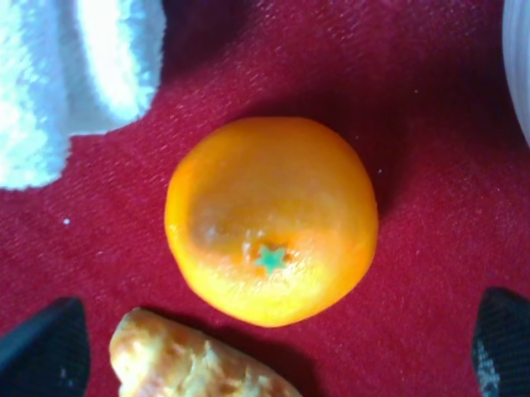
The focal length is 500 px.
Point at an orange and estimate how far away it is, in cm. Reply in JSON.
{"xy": [271, 219], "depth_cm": 15.6}
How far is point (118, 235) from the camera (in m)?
0.226
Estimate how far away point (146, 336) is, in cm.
23.0
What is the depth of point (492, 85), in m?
0.190
